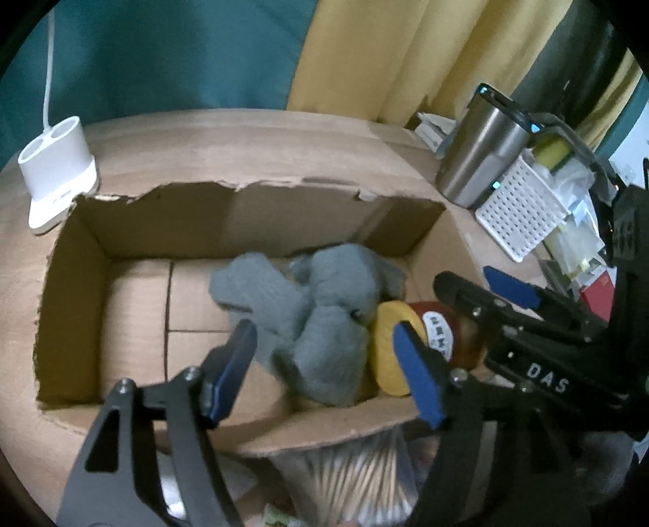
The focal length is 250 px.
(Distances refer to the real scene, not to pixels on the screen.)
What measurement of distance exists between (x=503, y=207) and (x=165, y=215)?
36.0 centimetres

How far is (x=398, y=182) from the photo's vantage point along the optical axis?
299 millimetres

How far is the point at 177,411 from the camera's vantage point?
0.053m

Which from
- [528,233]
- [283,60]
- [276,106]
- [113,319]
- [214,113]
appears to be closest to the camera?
[113,319]

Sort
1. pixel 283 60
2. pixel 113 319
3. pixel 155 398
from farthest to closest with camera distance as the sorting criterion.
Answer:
pixel 283 60 > pixel 113 319 > pixel 155 398

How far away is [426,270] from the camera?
0.188 meters

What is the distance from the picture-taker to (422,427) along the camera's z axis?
142mm

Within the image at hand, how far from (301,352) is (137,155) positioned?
11.46 inches

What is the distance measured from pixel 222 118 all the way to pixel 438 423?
0.396 metres

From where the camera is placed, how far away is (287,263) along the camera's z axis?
0.180 m

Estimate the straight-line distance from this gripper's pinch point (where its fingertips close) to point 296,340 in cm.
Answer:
1.6

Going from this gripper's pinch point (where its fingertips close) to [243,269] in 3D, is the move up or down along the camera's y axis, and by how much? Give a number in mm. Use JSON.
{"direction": "up", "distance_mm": 30}

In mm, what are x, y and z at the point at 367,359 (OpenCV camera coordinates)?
(27, 59, 143)

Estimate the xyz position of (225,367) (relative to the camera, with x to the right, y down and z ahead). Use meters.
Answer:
(-0.034, 0.037, 0.077)

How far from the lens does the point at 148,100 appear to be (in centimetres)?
25.1

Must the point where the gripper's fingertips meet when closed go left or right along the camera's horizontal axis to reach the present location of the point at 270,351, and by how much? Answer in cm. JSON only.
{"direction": "left", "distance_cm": 3.0}

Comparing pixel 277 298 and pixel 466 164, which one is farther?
pixel 466 164

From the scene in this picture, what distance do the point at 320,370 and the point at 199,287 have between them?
0.099 m

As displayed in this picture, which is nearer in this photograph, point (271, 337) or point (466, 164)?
point (271, 337)

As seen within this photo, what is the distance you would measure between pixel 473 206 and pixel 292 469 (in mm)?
369

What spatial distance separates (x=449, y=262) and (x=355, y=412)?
4.81 inches

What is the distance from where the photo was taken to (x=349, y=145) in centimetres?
32.4

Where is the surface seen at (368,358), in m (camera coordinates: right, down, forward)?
(0.027, 0.058, 0.142)

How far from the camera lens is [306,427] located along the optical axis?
0.299 feet

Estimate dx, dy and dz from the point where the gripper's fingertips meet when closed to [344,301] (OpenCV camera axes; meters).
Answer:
(0.012, -0.013, 0.010)

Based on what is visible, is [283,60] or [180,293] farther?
[283,60]

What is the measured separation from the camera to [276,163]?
0.855 feet
